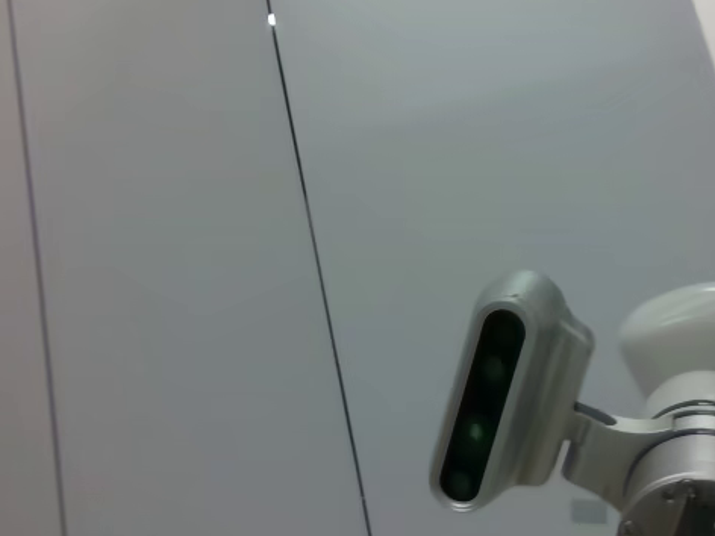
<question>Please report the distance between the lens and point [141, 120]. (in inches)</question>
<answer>27.5 in</answer>
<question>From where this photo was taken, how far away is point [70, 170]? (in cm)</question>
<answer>61.6 cm</answer>
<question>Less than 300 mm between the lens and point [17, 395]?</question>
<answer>no</answer>
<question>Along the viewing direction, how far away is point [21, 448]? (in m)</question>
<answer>0.513 m</answer>
